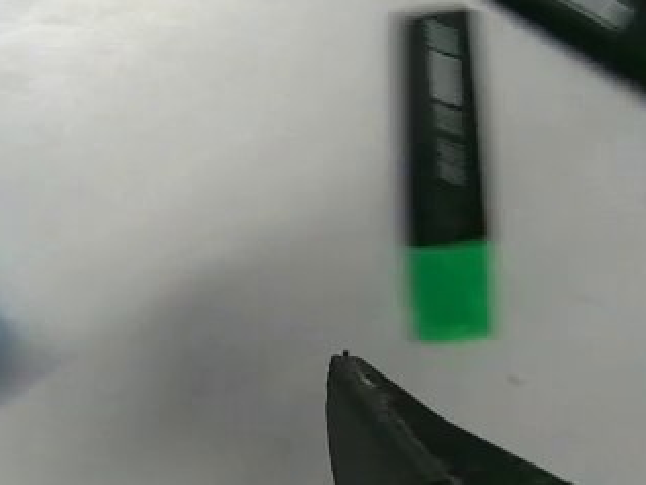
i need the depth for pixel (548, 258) ~285 mm
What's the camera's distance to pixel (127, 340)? ~269 mm
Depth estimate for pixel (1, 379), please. ~264 mm
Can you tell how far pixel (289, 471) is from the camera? ~286 mm
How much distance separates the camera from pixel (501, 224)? ~280 mm
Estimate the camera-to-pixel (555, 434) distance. ~298 mm
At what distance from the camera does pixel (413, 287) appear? ~267 mm
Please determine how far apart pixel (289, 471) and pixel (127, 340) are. ~75 mm
